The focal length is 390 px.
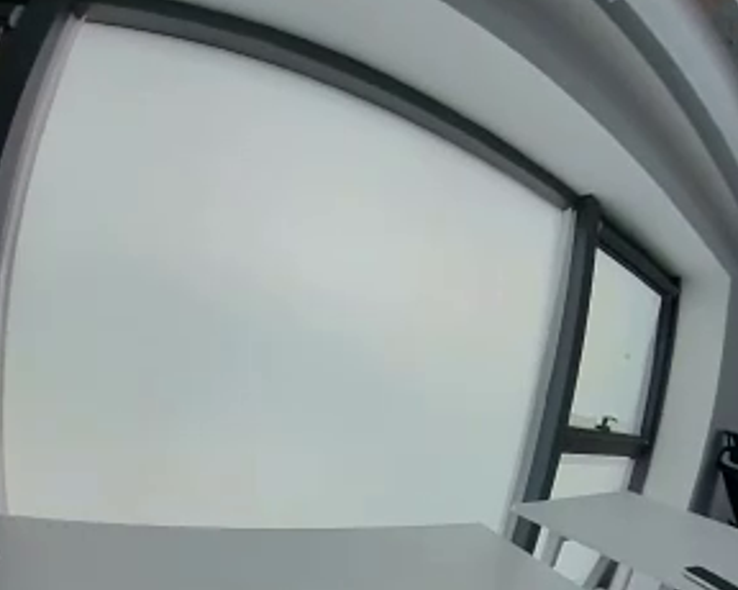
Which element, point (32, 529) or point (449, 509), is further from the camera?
point (449, 509)

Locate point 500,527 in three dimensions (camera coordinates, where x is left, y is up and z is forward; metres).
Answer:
(-0.508, -0.823, 1.212)

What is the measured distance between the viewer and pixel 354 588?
383mm

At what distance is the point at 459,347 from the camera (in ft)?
3.734

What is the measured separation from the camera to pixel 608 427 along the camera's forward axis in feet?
4.840

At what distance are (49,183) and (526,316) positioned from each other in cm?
135.5

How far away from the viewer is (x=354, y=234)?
996mm

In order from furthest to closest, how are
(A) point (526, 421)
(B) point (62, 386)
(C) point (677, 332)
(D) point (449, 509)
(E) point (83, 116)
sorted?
(C) point (677, 332), (A) point (526, 421), (D) point (449, 509), (E) point (83, 116), (B) point (62, 386)

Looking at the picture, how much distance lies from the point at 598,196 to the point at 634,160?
0.264 metres

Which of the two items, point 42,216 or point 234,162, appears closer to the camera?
point 42,216

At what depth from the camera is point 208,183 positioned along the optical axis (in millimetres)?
836

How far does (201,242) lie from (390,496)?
2.726ft

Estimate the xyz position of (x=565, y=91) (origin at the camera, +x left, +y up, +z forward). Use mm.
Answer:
(-467, 515, 907)

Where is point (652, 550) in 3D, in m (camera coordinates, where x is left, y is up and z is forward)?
(-0.646, -0.508, 0.624)

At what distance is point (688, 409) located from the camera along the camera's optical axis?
1499mm

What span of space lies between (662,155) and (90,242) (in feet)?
5.330

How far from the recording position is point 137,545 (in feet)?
1.229

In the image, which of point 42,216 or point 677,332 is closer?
point 42,216

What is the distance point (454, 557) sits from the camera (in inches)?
20.00

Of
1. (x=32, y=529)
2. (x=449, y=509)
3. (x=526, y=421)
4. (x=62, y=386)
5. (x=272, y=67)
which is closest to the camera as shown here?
(x=32, y=529)

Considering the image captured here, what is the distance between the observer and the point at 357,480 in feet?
3.107

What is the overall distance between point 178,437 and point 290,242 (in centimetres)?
51.3

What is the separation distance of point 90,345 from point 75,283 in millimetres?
131
